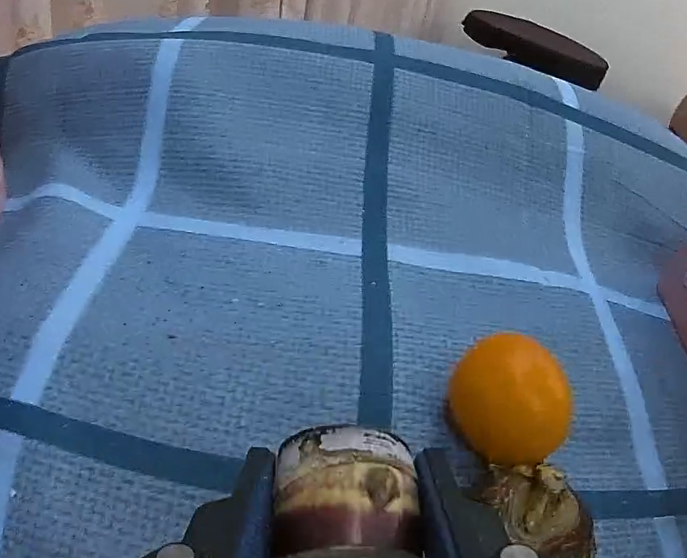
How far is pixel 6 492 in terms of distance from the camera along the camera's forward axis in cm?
10.1

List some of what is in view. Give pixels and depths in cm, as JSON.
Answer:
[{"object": "loose round orange", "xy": [510, 397], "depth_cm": 12.5}, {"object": "blue checked cloth", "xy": [208, 296], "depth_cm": 16.8}, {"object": "brown dried fruit scrap", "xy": [540, 502], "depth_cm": 10.8}]

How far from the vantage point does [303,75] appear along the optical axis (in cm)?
22.1

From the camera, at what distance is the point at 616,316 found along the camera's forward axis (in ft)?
0.66

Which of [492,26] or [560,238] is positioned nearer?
[560,238]

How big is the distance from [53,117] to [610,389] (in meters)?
0.28

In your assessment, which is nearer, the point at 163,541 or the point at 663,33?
the point at 163,541

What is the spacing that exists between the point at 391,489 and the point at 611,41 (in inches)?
100.08

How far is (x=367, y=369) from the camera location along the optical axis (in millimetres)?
156

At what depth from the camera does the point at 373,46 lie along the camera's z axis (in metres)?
0.23

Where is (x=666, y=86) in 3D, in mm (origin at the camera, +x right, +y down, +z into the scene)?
(1547, -982, 1904)

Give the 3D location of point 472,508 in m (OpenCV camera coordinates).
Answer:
(0.025, 0.044, 0.087)

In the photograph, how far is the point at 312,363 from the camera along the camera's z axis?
155 millimetres

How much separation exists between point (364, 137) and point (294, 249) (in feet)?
0.22

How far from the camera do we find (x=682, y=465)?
145 millimetres

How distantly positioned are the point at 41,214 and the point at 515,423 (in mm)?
195

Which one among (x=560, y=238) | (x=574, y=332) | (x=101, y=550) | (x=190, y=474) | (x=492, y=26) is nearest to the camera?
(x=101, y=550)

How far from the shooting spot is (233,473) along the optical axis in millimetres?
122
